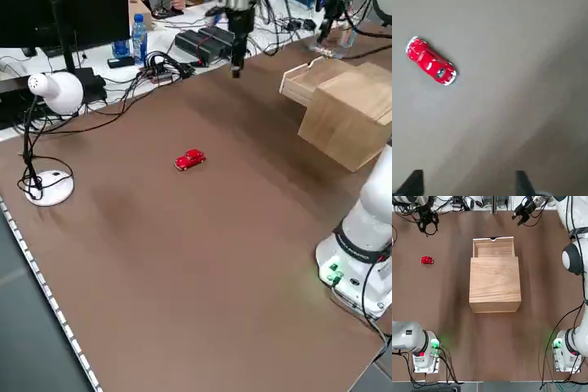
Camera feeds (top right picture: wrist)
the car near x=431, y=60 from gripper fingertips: 11 in
